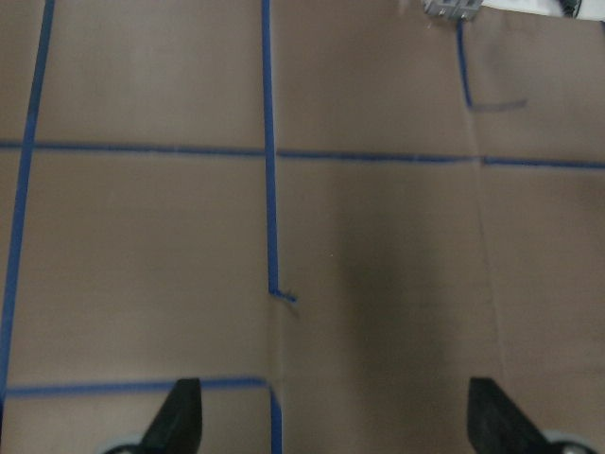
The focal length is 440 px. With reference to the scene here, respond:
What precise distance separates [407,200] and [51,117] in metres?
0.382

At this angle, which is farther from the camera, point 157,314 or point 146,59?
point 146,59

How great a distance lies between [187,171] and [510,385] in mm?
400

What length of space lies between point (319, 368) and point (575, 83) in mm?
493

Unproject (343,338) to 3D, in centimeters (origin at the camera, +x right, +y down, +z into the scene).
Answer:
(3.8, 10.9, 43.5)

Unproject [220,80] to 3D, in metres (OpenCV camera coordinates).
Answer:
(-0.093, -0.164, 0.485)

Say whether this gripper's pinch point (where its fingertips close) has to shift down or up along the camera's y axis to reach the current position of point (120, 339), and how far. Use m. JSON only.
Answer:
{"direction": "down", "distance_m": 0.044}

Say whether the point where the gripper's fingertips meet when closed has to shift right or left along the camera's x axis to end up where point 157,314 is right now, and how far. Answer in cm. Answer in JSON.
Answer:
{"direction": "left", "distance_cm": 15.1}

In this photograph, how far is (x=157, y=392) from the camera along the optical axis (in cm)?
39.6

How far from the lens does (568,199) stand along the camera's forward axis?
1.713 ft

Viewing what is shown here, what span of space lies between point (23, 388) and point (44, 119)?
257mm

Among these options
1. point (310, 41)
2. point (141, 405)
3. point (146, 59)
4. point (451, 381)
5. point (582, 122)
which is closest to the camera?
point (141, 405)

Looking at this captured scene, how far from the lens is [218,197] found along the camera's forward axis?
45.1cm

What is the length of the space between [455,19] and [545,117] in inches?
6.68

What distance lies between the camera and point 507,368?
45.6 centimetres

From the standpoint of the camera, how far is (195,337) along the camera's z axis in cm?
41.3

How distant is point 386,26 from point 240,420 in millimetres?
476

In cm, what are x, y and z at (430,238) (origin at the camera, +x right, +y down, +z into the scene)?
(13.7, 1.1, 47.8)

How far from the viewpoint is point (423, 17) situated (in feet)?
1.822

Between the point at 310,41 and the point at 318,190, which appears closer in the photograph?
the point at 318,190

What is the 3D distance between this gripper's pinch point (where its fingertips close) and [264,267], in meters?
0.285

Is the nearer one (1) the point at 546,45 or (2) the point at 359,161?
(2) the point at 359,161

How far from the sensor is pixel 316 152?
0.482 metres

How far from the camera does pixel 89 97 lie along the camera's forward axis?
0.455m

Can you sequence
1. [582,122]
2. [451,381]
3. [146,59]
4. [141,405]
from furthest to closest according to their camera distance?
[582,122]
[146,59]
[451,381]
[141,405]

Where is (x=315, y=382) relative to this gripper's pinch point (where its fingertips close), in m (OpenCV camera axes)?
(-0.002, 0.090, 0.261)

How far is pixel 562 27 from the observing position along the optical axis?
59.5 centimetres
